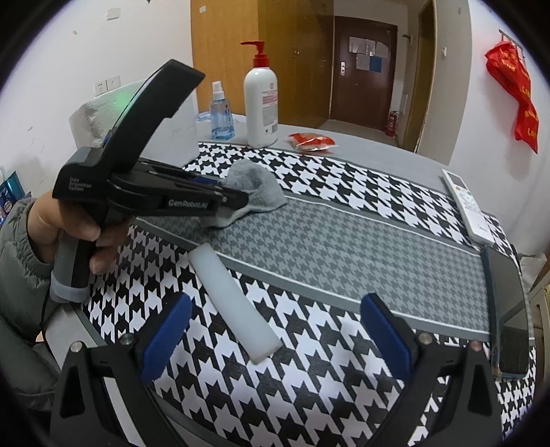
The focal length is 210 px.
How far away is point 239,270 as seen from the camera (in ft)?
0.554

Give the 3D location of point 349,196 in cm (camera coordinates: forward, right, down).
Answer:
(24.2, 9.0, -4.5)

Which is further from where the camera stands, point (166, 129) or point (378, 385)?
point (166, 129)

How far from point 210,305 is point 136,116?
0.138 metres

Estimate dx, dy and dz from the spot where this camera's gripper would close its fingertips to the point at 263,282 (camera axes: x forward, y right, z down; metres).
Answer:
(0.031, -0.011, 0.001)

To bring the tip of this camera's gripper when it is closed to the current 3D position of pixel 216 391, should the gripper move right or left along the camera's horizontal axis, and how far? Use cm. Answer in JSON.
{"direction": "left", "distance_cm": 3.8}

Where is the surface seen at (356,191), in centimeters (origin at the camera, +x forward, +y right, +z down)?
(25.0, 10.4, -5.4)

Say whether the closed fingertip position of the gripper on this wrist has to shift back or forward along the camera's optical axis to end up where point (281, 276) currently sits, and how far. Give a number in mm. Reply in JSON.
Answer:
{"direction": "forward", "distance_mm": 36}

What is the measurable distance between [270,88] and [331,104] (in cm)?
361.4

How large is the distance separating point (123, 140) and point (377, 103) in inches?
151.70

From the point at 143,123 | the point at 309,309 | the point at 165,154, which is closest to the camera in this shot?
the point at 143,123

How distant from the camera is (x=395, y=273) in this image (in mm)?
160

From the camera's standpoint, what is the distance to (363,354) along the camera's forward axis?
0.115 meters

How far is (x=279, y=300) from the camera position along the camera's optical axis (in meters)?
0.149

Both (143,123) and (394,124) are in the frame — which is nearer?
(143,123)

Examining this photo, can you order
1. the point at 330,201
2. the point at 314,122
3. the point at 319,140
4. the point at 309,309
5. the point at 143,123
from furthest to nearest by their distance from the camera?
the point at 314,122, the point at 319,140, the point at 330,201, the point at 309,309, the point at 143,123

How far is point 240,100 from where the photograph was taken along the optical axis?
1.281 m

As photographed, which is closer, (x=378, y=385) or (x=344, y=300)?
(x=378, y=385)

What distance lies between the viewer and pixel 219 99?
34.4 centimetres

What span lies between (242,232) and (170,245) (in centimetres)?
7.4

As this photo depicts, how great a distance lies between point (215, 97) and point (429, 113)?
182.8 centimetres

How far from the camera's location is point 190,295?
0.151 m

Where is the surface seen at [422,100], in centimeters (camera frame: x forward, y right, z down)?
(162.4, 170.9, -154.6)

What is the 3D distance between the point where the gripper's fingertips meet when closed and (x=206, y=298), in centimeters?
5.9

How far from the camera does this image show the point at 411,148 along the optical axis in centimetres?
208.7

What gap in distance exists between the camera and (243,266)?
6.75 inches

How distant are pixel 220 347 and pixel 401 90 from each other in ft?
12.832
